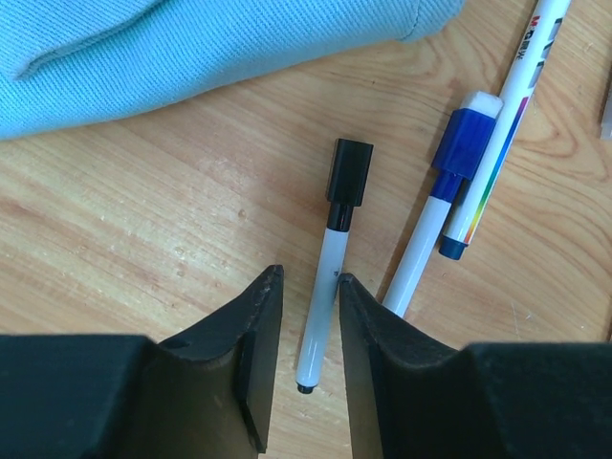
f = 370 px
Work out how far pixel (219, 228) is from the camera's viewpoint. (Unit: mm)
148 mm

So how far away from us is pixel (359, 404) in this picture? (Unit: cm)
8 cm

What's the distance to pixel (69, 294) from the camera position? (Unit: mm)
151 mm

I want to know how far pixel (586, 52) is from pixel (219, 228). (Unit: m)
0.16 m

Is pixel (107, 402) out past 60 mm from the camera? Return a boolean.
False

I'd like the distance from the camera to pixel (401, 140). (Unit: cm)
14 cm

